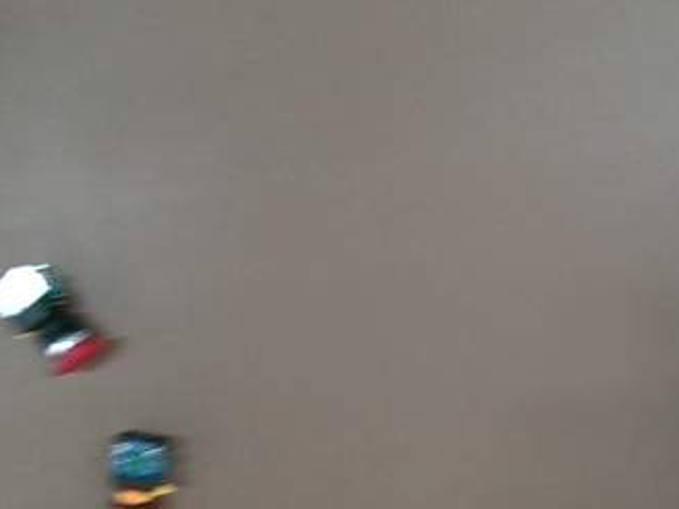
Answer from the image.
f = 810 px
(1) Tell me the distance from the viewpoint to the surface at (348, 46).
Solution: about 587 mm
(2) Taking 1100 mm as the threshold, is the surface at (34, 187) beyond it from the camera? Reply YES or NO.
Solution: NO
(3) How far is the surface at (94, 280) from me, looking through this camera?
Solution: about 598 mm
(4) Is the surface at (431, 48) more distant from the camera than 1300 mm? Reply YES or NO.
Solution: NO
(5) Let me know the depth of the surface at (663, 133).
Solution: about 582 mm
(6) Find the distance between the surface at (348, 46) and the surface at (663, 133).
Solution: about 237 mm
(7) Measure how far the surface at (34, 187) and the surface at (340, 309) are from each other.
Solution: about 235 mm
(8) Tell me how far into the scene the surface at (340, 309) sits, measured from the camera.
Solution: about 594 mm
